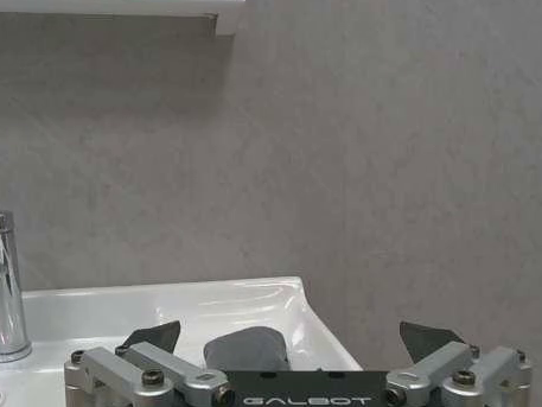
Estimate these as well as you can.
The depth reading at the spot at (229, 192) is 28 inches.
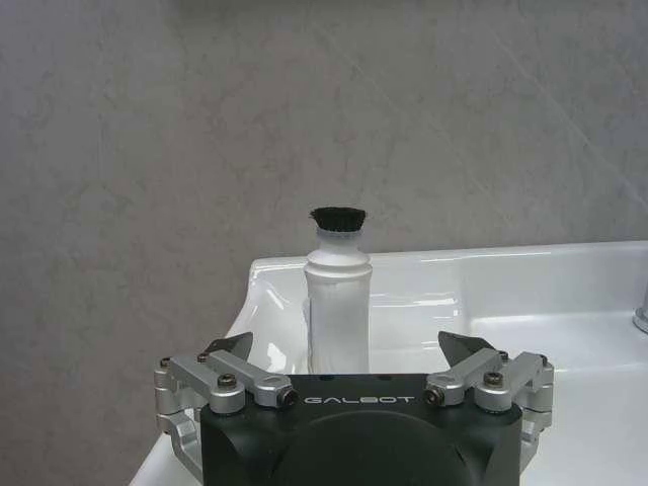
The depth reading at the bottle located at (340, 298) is 9 inches.
